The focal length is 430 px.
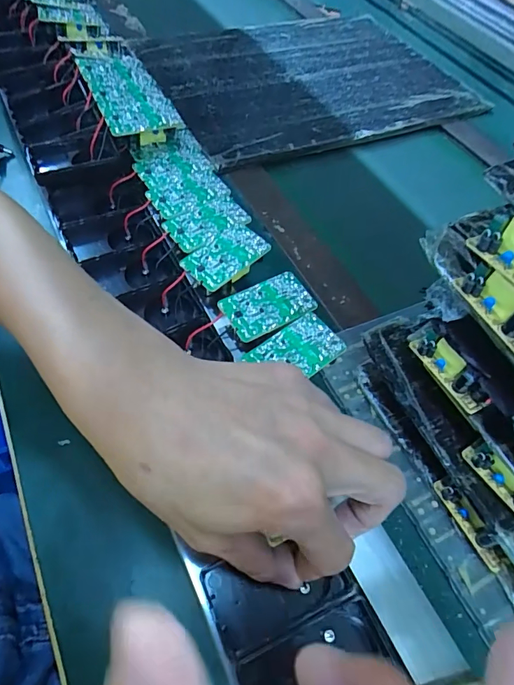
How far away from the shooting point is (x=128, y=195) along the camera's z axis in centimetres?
36.9

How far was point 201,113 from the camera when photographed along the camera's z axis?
57.7cm

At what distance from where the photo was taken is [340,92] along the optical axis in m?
0.643

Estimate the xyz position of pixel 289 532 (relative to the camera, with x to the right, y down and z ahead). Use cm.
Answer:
(1.3, 7.5, 17.0)

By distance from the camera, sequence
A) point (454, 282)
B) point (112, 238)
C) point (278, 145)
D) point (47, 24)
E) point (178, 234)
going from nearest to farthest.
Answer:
point (454, 282)
point (178, 234)
point (112, 238)
point (47, 24)
point (278, 145)

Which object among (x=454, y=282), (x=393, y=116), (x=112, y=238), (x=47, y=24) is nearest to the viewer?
(x=454, y=282)

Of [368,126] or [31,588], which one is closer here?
[31,588]

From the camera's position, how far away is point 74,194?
1.194 ft

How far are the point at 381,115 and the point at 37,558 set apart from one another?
26.42 inches

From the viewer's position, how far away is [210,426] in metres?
0.175

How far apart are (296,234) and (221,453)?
350mm

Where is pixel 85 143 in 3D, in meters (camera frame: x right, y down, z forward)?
(-0.151, -0.175, 0.375)

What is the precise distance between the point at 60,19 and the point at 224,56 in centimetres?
26.6

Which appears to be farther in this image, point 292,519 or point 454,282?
point 454,282

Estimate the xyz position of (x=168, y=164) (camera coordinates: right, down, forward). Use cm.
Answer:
(-7.7, -15.5, 37.5)

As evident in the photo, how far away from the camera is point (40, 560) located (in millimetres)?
283

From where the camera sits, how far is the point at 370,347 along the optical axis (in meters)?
0.347

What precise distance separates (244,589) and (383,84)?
2.369 ft

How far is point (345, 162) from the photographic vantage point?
555 millimetres

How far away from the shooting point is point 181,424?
0.566 ft

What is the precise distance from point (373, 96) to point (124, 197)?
465 millimetres

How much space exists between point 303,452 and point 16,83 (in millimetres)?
463

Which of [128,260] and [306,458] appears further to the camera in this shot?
[128,260]
